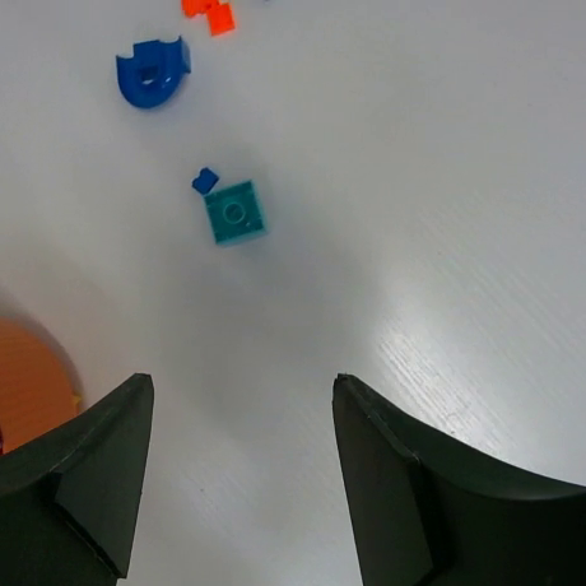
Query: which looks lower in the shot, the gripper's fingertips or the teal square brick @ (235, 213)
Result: The gripper's fingertips are lower in the shot.
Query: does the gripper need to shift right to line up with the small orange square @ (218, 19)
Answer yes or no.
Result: No.
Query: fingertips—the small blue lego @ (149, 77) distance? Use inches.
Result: 10 inches from the fingertips.
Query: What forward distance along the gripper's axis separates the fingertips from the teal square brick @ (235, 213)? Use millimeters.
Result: 162 millimeters more.
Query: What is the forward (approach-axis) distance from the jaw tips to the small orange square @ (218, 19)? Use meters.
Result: 0.27 meters from the fingertips.
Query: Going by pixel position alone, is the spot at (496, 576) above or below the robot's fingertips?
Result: The spot at (496, 576) appears below the robot's fingertips in the frame.
